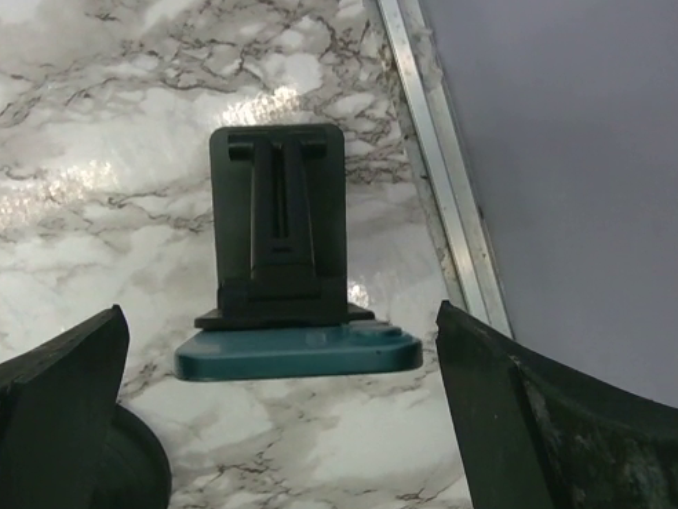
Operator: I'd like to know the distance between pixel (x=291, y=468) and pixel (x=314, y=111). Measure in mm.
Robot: 208 mm
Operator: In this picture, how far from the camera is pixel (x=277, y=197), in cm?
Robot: 24.1 cm
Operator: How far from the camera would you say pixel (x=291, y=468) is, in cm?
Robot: 32.4 cm
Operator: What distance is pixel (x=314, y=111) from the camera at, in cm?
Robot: 28.5 cm
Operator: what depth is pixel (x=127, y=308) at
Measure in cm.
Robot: 29.4 cm
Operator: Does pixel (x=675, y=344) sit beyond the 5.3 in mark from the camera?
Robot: yes
